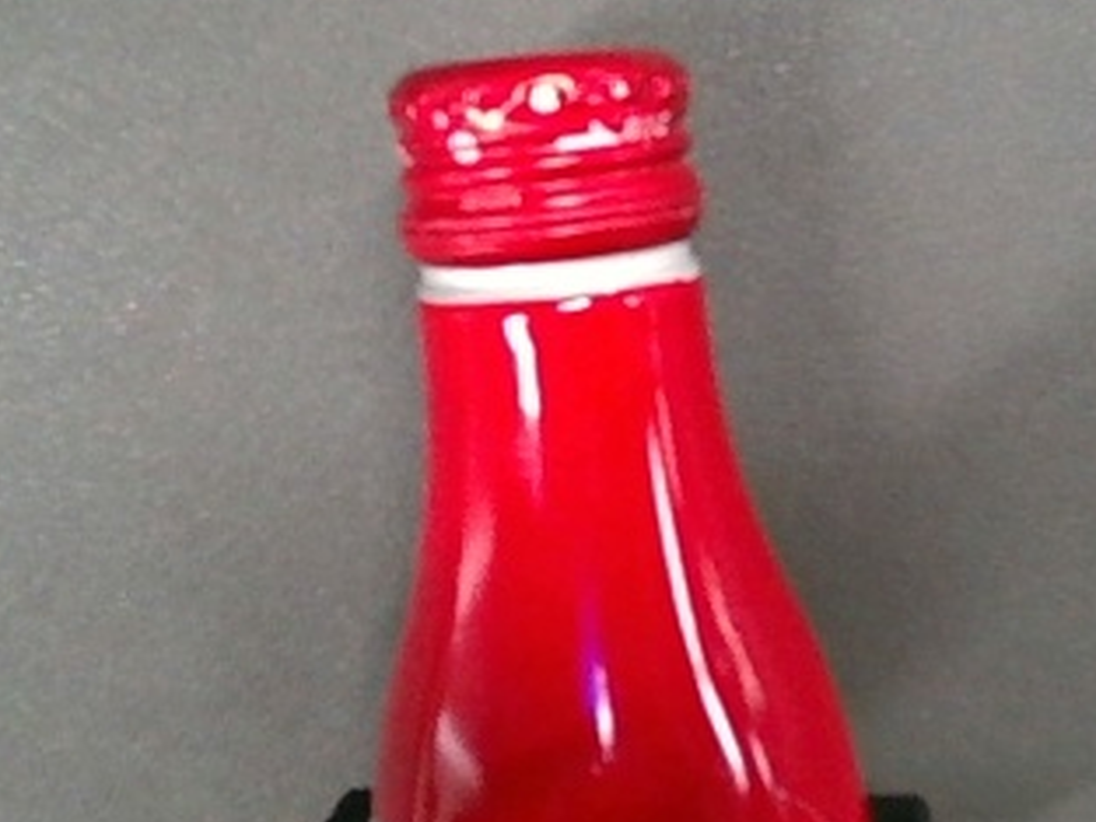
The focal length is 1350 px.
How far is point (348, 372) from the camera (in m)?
0.154
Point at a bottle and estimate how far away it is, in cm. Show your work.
Location: (621, 795)
Edge pixels: (400, 650), (810, 638)
Span in the image = √((810 - 400)² + (650 - 638)²) = 410 px
Actual span ≈ 3.7 cm
Depth = focal length × actual span / span in the image = 1350 × 3.7 / 410 = 12.2 cm
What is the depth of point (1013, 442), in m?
0.161
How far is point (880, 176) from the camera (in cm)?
15.4
